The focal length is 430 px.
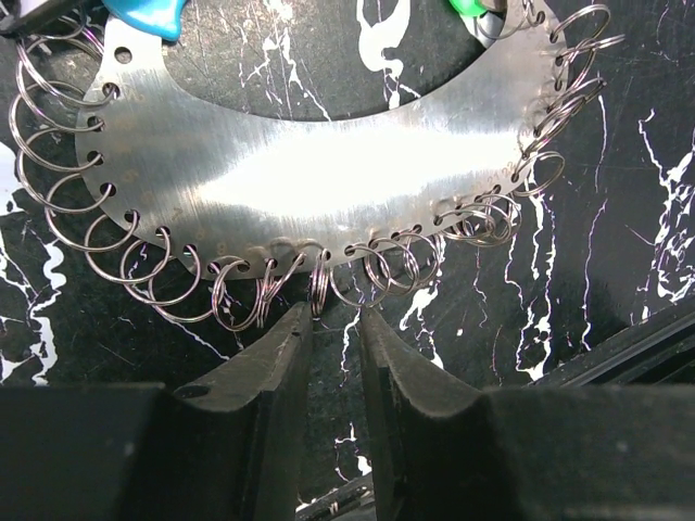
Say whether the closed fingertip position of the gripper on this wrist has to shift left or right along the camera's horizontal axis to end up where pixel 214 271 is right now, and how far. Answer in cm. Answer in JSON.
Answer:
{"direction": "left", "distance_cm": 3.9}

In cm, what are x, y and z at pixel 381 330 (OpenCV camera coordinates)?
(1.1, 1.8, 11.5)

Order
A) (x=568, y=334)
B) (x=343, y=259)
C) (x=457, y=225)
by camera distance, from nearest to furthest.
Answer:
(x=343, y=259) → (x=457, y=225) → (x=568, y=334)

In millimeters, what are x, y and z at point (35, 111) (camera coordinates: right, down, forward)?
(-77, -39, 106)

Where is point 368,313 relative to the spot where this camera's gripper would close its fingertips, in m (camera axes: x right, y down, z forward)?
(0.011, -0.003, -0.018)

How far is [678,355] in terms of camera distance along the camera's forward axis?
288mm

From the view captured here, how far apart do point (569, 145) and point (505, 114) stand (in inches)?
1.82

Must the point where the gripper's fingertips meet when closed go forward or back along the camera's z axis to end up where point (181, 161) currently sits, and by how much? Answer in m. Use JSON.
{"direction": "back", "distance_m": 0.024}

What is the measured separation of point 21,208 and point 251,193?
0.064 meters

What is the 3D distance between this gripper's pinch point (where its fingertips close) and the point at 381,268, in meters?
0.030

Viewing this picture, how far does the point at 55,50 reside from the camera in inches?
4.26

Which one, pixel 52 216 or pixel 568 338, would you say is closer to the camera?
pixel 52 216

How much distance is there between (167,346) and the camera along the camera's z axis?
145 mm

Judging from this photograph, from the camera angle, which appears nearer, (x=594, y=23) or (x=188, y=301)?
(x=188, y=301)

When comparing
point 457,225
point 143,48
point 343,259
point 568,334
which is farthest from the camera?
point 568,334

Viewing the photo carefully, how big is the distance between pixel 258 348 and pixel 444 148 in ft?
0.339

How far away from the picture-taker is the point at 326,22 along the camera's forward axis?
0.132 m

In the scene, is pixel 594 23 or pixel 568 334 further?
pixel 568 334

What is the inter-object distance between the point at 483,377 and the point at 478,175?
0.104 m

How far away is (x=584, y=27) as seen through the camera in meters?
0.170

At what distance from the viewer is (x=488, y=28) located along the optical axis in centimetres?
15.3

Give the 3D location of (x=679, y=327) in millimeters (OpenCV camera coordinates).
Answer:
(227, 42, 281)

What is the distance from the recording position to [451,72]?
0.506 feet

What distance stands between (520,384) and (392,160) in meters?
0.149

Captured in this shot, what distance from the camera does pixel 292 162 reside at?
13.8 centimetres

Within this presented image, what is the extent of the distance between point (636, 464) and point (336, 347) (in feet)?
0.476

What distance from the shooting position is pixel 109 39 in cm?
10.9
